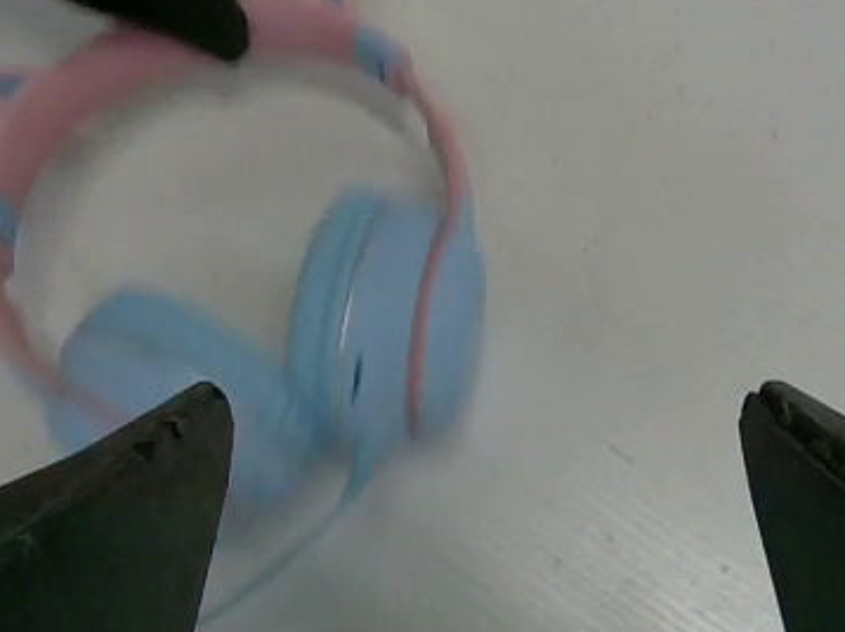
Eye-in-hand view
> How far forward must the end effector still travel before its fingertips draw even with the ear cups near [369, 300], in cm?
9.8 centimetres
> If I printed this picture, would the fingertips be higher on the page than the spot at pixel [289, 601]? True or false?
true
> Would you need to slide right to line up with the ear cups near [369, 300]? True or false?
false
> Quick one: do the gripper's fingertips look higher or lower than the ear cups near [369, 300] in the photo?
lower
